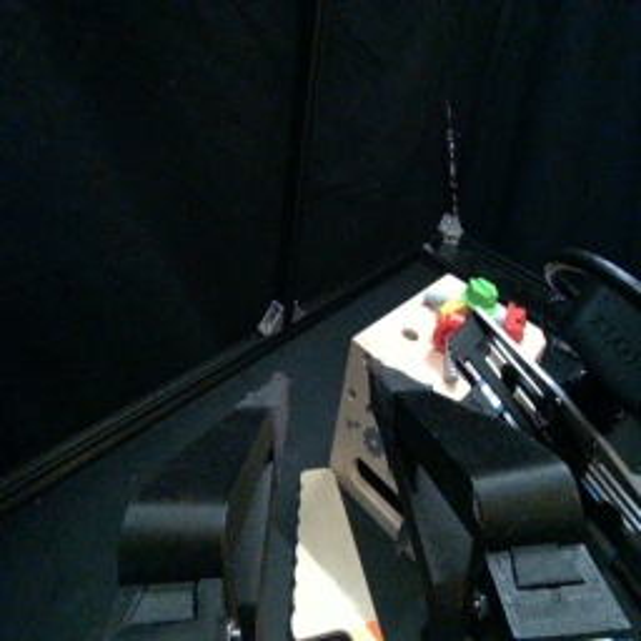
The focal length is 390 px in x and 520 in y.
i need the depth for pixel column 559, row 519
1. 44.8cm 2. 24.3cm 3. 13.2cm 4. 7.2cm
4. 7.2cm
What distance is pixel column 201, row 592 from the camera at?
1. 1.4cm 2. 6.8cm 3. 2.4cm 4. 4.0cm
2. 6.8cm
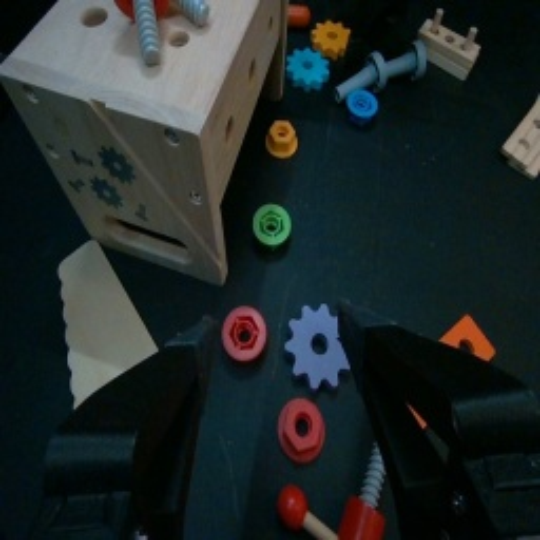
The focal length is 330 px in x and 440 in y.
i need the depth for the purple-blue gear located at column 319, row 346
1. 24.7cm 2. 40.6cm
1. 24.7cm
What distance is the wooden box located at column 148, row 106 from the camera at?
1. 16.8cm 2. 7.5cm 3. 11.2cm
1. 16.8cm
